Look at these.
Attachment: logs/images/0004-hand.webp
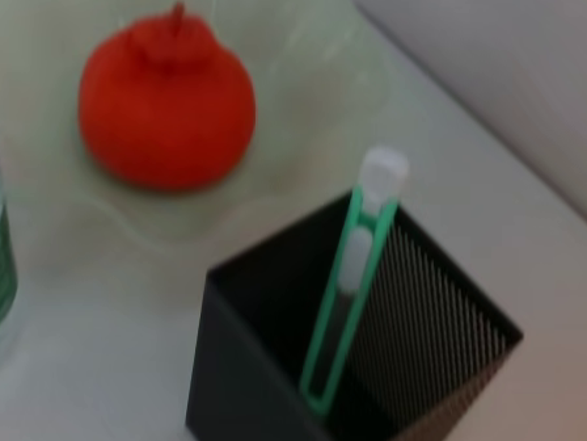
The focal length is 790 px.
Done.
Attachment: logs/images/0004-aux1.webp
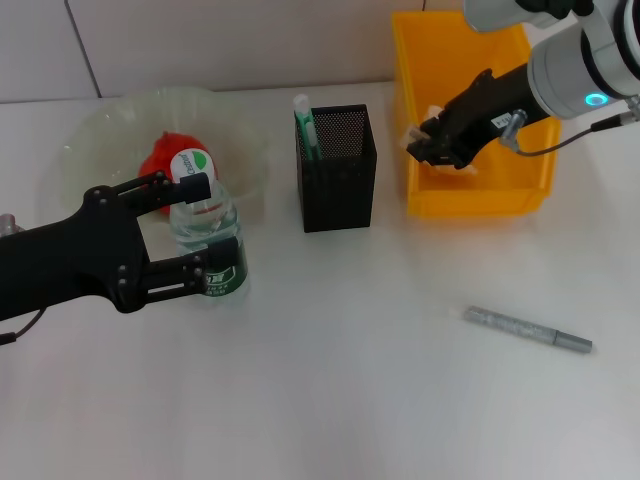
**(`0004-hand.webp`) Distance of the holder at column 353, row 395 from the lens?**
Approximately 33.6 centimeters.

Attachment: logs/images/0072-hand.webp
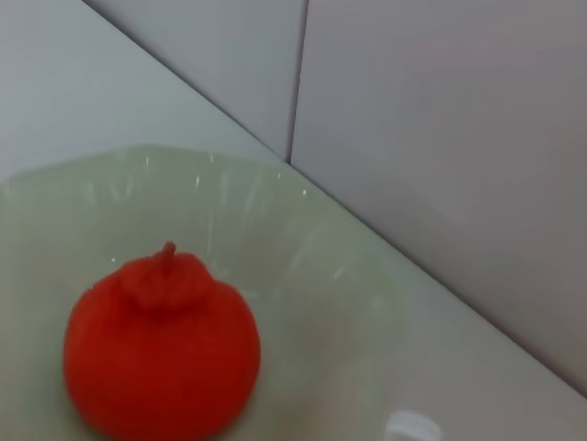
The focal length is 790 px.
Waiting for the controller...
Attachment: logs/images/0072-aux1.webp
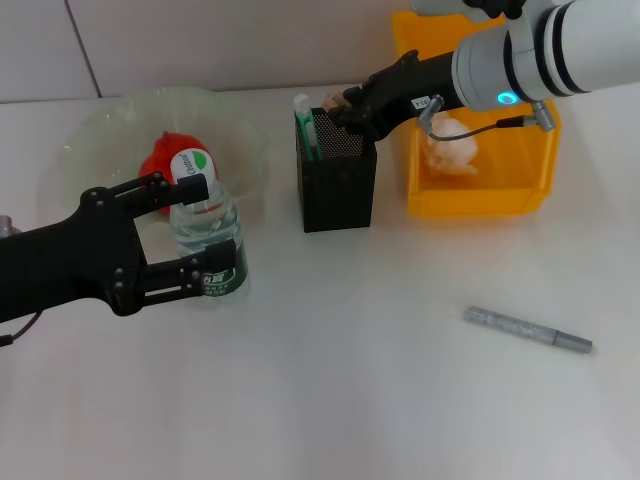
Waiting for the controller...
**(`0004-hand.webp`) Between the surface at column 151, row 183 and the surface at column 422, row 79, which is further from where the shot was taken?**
The surface at column 422, row 79.

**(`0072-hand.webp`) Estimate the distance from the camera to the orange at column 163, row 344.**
Approximately 32.9 centimeters.

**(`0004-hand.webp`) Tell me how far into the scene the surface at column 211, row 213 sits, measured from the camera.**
Approximately 38.6 centimeters.

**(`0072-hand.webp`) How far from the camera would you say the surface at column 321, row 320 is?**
Approximately 38.5 centimeters.

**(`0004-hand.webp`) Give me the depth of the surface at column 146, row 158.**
Approximately 36.3 centimeters.

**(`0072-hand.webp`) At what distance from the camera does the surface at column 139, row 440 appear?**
Approximately 33.4 centimeters.

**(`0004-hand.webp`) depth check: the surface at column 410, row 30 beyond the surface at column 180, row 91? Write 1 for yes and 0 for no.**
1

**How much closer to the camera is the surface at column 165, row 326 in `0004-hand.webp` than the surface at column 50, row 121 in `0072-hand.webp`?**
18.7 centimeters.

